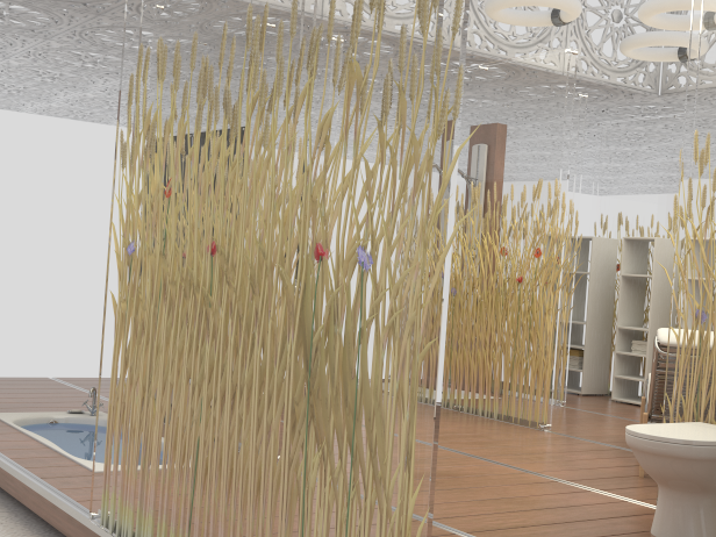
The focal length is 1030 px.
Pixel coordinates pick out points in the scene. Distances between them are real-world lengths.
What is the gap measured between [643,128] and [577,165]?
132cm

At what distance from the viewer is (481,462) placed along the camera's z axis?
18.5 ft

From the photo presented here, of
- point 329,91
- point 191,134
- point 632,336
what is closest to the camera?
point 329,91

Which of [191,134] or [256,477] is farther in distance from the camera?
[191,134]

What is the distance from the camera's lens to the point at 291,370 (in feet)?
8.65

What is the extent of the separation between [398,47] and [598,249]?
760 cm

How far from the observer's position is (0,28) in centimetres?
841

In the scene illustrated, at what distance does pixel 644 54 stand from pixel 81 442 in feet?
19.6

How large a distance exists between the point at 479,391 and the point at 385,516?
17.6 feet

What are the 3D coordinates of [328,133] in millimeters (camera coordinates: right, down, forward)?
(-74, -337, 2563)

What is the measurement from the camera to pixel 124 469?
3.46 meters

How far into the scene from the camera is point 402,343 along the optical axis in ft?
7.44

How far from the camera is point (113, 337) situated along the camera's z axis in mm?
3613

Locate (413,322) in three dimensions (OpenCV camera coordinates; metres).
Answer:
(0.12, 0.12, 2.24)

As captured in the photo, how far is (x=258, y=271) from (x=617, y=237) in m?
7.53

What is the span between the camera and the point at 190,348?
312 cm

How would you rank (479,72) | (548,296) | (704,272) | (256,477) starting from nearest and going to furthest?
(256,477) → (704,272) → (548,296) → (479,72)

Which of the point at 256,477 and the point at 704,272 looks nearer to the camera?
the point at 256,477

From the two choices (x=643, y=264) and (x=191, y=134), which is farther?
(x=643, y=264)

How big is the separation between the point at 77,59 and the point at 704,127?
6.57 m

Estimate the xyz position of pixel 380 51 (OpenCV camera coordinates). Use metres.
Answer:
(0.05, -0.50, 2.40)

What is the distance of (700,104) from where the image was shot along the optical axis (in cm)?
468

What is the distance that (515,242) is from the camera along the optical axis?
7.36m
